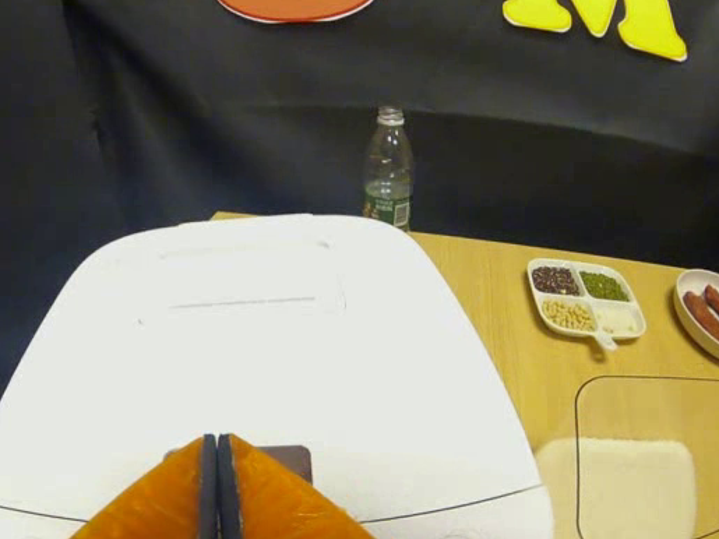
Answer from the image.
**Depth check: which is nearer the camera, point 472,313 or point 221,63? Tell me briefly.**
Point 472,313 sits closer.

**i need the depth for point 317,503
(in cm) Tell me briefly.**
Close to 10.7 centimetres.

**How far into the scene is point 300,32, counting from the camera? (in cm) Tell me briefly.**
Close to 55.2 centimetres.

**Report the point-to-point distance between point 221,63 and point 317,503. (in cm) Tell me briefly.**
I get 66.1 centimetres.

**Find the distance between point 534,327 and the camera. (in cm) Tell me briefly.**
Somewhere near 43.9 centimetres.

